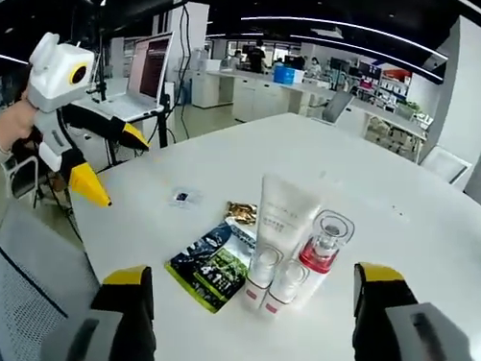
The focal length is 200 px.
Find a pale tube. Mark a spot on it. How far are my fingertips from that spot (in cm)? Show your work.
Where the fingertips would meet: at (271, 260), depth ≈ 12.8 cm
Pale tube: at (289, 208), depth ≈ 18.3 cm
Forward = object depth - fingertip depth = 18.3 - 12.8 = 5.5 cm
Right of the fingertips ≈ 2.1 cm
Down from the fingertips ≈ -2.7 cm
Straight-line distance = sqrt(forward^2 + right^2 + down^2) = sqrt(5.5^2 + 2.1^2 + (-2.7)^2) = 6.5 cm
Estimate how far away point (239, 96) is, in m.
3.027
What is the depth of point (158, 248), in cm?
30.4
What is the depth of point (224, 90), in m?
3.584
